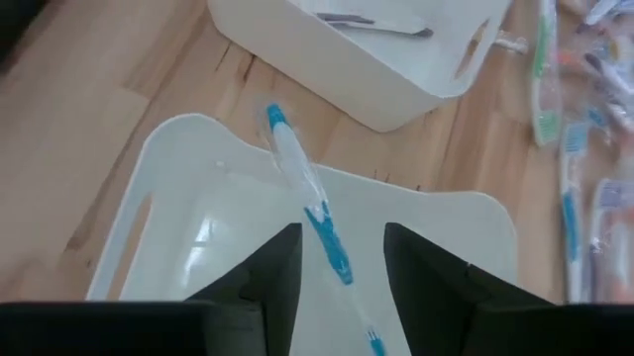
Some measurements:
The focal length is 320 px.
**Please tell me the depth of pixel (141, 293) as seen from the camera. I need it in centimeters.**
About 17.2 centimeters

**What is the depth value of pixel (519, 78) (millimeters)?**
About 307 millimeters

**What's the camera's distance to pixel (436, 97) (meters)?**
About 0.185 meters

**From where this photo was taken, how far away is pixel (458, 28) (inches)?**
About 10.6 inches

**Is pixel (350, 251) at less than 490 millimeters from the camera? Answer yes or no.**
Yes

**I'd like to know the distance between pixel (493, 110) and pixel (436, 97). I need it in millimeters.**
About 142 millimeters

